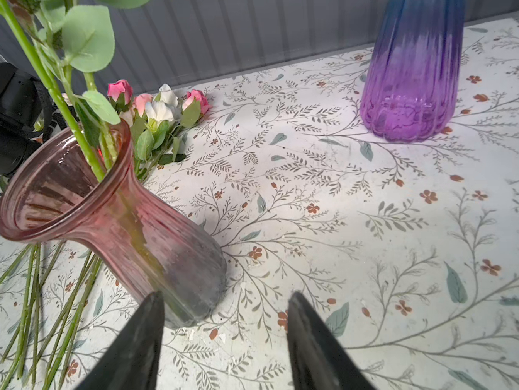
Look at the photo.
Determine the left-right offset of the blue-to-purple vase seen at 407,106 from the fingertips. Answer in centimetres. 22.4 right
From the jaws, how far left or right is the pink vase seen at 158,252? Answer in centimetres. 5.3 left
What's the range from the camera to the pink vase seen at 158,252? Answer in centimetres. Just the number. 21.4
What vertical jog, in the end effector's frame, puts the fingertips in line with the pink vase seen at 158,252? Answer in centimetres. 7.3 down
